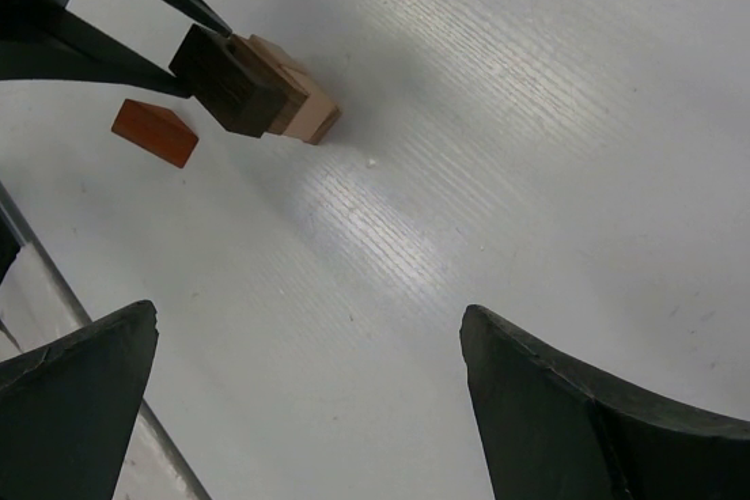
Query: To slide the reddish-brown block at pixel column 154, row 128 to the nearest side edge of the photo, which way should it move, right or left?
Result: Left
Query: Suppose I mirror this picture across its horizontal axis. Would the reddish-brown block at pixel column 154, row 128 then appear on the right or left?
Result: Left
